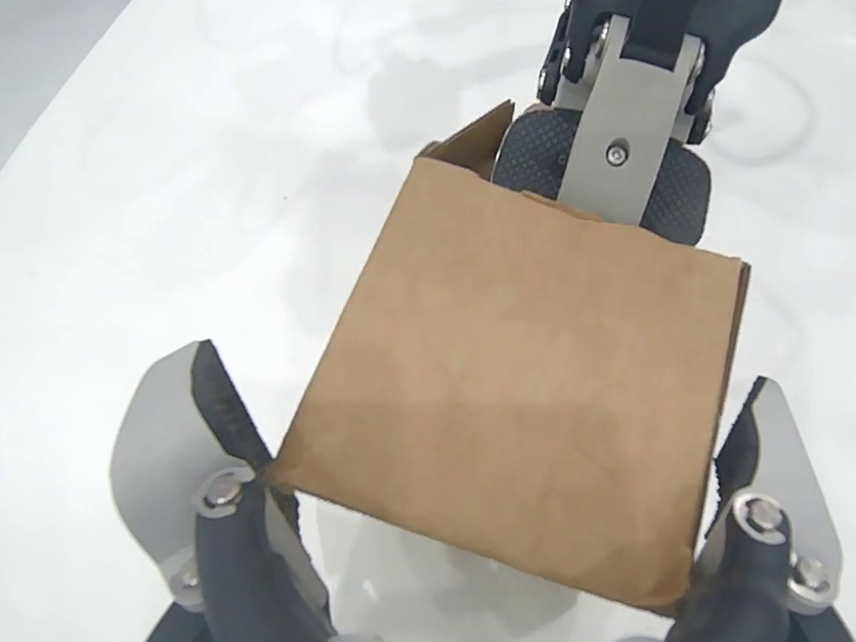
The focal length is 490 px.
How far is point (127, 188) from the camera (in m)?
0.202
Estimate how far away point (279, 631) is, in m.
0.063
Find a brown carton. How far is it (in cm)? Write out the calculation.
Position in the image: (533, 384)
Endpoints: (355, 289), (717, 420)
Size in the image = √((717 - 355)² + (420 - 289)²) = 385 px
Physical size ≈ 8.1 cm
Depth = focal length × physical size / size in the image = 490 × 8.1 / 385 = 10.3 cm
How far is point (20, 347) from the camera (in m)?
0.178
